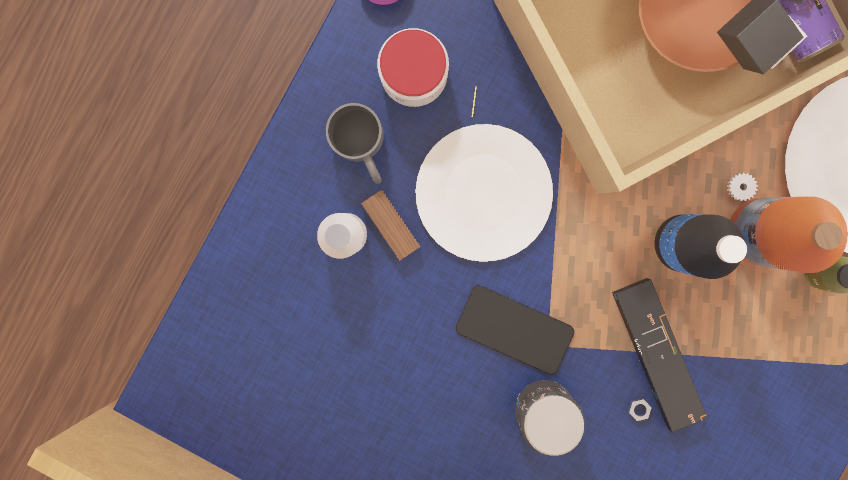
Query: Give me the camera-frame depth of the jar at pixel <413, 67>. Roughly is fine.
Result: 1.7 meters
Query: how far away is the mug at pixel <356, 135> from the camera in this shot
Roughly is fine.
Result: 1.8 meters
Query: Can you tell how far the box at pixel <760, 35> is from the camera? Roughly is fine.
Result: 1.7 meters
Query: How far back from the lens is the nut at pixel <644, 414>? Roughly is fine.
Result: 1.8 meters
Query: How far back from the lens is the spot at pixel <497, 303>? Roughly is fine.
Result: 1.8 meters
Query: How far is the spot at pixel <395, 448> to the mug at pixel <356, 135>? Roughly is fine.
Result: 0.4 meters
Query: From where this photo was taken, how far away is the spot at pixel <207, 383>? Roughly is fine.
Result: 1.9 meters
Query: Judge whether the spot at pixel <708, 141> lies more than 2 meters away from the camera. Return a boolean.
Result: false
